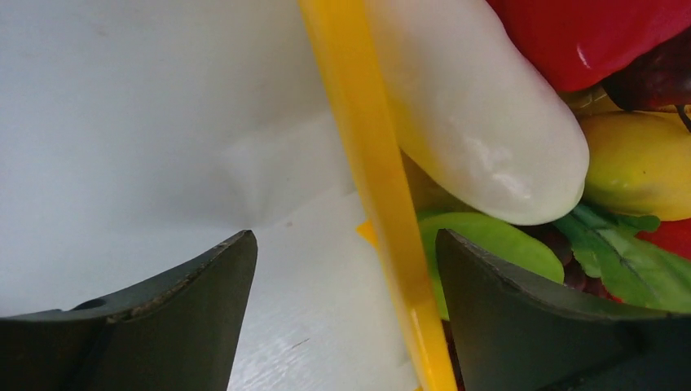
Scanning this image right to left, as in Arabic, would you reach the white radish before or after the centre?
Before.

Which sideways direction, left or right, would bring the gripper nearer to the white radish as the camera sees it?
Right.

